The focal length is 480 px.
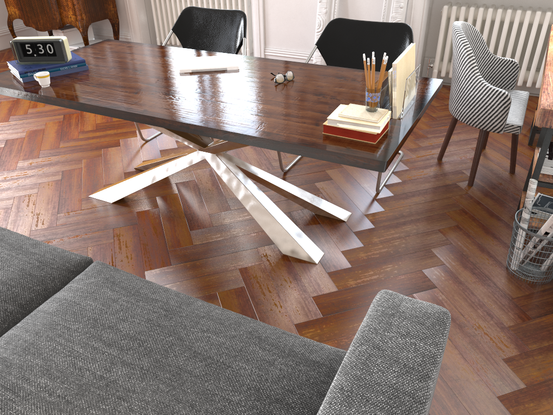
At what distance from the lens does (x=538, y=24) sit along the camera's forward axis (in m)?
4.15

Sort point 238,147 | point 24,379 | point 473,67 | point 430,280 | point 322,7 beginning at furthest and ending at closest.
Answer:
point 322,7 > point 473,67 > point 238,147 > point 430,280 > point 24,379

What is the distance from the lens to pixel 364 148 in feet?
5.74

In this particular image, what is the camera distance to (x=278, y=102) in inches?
85.5

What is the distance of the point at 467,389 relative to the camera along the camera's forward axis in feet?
5.78

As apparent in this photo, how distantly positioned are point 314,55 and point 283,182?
242 centimetres

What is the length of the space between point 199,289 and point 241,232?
485mm

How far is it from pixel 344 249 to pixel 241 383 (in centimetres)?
127

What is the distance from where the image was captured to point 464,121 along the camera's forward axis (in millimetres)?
2844

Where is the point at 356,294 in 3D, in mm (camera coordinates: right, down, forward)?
(365, 352, 2196)

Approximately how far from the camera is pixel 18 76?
2559mm

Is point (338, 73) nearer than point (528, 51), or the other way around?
point (338, 73)

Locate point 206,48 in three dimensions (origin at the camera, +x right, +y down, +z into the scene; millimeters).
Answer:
(-522, -1260, 3570)

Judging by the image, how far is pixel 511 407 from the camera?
1.70 meters

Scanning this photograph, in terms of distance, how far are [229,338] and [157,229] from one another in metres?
1.33

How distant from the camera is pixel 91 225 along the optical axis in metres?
2.72

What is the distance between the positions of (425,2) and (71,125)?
318cm

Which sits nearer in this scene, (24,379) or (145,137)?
(24,379)

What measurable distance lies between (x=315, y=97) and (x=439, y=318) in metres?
1.33

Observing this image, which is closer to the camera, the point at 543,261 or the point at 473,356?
the point at 473,356

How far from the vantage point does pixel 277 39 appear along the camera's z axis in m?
4.92

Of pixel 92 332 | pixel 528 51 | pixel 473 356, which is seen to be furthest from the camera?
pixel 528 51

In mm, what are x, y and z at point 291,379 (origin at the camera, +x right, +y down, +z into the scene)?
(42, 457, 1354)
